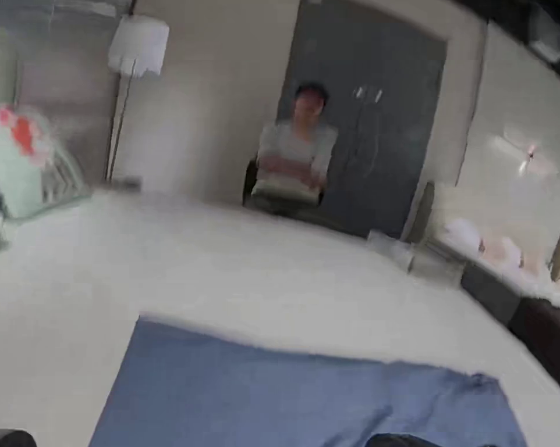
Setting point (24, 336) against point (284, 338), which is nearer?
point (24, 336)

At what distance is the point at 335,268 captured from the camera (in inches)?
38.01

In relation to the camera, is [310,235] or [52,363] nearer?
[52,363]

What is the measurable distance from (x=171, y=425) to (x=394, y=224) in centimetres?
313.4

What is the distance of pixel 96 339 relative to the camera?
14.83 inches

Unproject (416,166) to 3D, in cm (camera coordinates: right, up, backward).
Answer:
(130.8, 56.8, -303.3)

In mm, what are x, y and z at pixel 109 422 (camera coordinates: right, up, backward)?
(-167, -201, -260)

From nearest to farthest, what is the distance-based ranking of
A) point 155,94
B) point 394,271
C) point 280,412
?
point 280,412 → point 394,271 → point 155,94

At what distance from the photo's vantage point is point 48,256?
0.554m

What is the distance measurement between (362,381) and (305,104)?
1.704m

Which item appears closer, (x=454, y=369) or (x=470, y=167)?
(x=454, y=369)

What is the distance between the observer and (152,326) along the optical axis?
1.450 ft

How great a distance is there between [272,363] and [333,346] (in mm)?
145

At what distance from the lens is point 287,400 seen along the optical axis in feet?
1.238

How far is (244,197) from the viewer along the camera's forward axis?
6.332 feet

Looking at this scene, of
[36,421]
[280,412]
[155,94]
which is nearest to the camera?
[36,421]

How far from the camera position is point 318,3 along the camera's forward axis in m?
2.547

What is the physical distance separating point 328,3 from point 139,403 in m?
3.179

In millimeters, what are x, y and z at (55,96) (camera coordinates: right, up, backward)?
(-1238, 808, -1545)

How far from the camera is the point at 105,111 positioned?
226.9 centimetres

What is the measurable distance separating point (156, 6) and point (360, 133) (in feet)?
6.762

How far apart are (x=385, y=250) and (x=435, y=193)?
6.472 ft

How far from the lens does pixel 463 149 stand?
303.7cm
